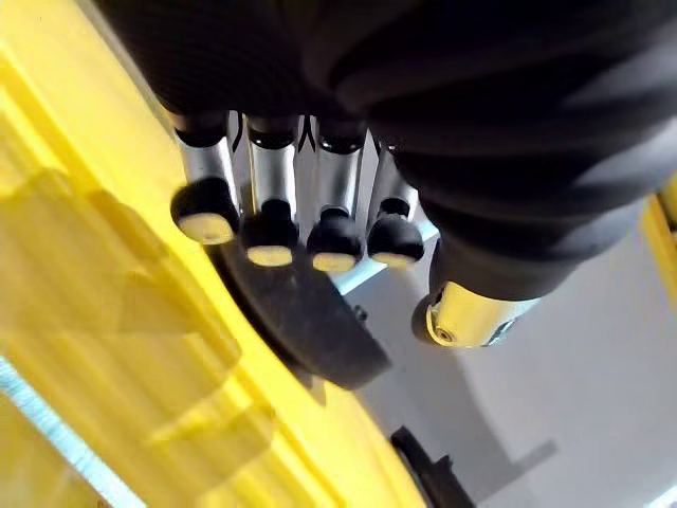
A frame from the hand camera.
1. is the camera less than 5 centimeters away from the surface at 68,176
nope
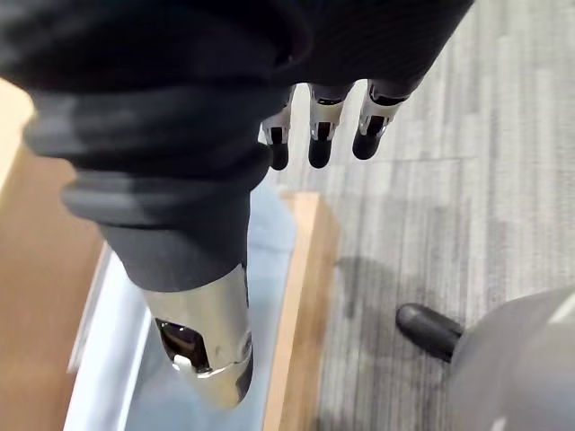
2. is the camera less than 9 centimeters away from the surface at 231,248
yep
